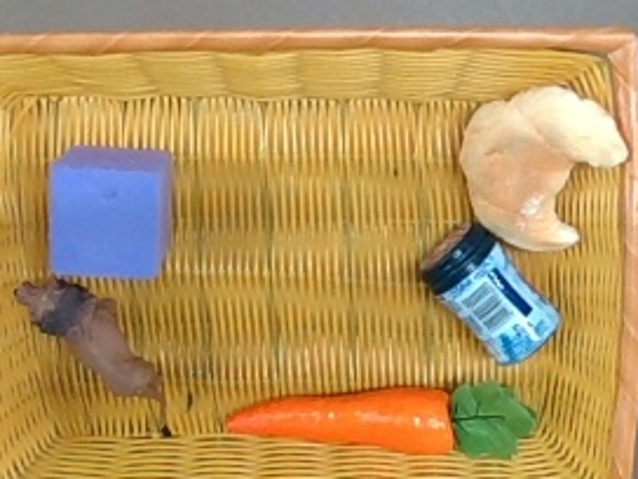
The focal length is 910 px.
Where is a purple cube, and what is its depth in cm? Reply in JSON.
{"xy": [109, 196], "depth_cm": 49.7}
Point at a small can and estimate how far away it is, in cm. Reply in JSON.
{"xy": [467, 268], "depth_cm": 52.0}
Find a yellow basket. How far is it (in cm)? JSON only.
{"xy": [313, 144], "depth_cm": 54.4}
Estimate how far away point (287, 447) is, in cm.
57.4
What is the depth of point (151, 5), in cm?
53.7
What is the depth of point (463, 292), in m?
0.524
